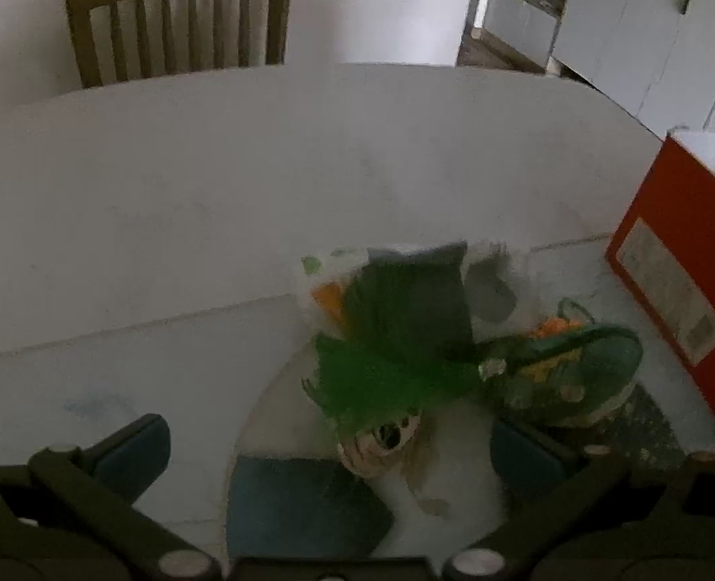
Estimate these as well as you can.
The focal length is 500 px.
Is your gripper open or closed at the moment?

My gripper is open, with its two jaws spread well apart.

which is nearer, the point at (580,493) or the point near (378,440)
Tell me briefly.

the point at (580,493)

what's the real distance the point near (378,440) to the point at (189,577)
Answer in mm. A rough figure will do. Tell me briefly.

My estimate is 154 mm.

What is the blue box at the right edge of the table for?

I can't tell what it's for, but the box at the right edge is red, not blue.

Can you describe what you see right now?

I see a pale table with a small cluster of green, orange and white items on a round patterned surface, a red box to the right, a slatted wooden chair behind the table, and my gripper's dark jaws at the bottom.

